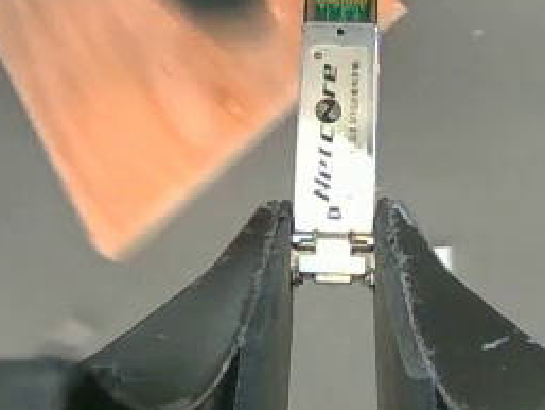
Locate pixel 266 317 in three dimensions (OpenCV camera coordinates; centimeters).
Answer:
(-0.1, 1.3, 9.7)

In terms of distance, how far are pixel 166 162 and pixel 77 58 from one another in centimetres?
9.9

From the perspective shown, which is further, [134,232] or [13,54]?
[13,54]

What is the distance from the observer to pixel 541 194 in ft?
1.296

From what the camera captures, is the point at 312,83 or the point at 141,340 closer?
the point at 141,340

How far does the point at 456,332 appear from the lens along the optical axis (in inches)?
3.53

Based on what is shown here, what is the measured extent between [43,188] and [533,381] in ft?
1.571

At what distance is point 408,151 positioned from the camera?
427mm

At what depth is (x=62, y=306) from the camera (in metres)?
0.503

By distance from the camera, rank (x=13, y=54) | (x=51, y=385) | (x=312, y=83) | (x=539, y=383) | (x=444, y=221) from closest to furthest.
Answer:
(x=51, y=385)
(x=539, y=383)
(x=312, y=83)
(x=444, y=221)
(x=13, y=54)

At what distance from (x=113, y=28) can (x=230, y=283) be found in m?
0.433

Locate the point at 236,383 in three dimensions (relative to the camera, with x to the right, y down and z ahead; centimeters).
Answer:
(-0.3, 1.6, 7.6)

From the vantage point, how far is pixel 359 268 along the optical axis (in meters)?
0.138

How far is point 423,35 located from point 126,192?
7.55 inches

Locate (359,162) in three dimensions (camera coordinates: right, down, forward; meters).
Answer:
(0.015, -0.007, 0.141)

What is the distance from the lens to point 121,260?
491mm

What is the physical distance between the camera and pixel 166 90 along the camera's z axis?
486 mm

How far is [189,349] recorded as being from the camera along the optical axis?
8.6cm

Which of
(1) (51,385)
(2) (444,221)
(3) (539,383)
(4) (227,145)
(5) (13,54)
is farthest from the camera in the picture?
(5) (13,54)

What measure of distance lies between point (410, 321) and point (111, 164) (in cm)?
41.8

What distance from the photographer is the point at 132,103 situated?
496 mm

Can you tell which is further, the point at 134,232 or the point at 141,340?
the point at 134,232

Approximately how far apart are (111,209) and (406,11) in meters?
0.203
